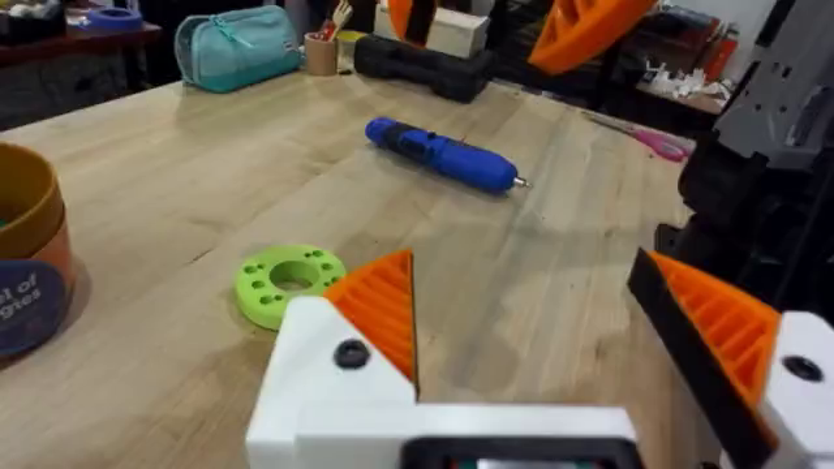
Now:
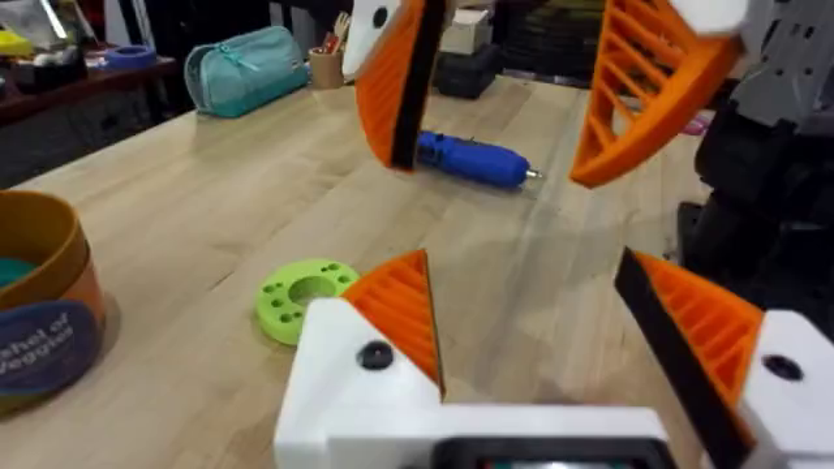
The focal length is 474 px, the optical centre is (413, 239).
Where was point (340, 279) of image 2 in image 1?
[324, 266]
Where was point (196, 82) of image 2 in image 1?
[186, 52]
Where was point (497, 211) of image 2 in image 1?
[482, 214]
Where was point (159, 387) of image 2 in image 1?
[127, 360]
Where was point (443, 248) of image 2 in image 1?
[428, 245]
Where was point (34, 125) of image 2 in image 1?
[0, 80]
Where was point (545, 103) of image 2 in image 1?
[534, 114]
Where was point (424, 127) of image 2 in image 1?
[416, 123]
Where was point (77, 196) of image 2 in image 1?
[52, 154]
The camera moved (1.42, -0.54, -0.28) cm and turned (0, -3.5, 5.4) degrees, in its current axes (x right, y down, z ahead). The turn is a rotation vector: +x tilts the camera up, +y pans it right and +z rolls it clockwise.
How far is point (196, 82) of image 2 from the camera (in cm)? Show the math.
In image 1: (186, 52)
Lens distortion: small
Corrected for the turn = (186, 52) rotated by (0, 3.5, -5.4) degrees = (205, 77)
Parallax in x = 205 - 196 = 9 px, too small to triangulate
Depth ≈ 69.8 cm
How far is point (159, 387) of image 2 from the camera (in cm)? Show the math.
In image 1: (127, 360)
Lens distortion: small
Corrected for the turn = (127, 360) rotated by (0, 3.5, -5.4) degrees = (177, 380)
Parallax in x = 177 - 159 = 18 px
Pixels from centre = 177 - 413 = -236 px
Depth = (focal length × move right - pixels from centre × move ahead) / parallax = (474 × 1.42 - (-236) × (-0.28)) / 18 = (673.08 - 66.08) / 18 = 607 / 18 = 33.7 cm
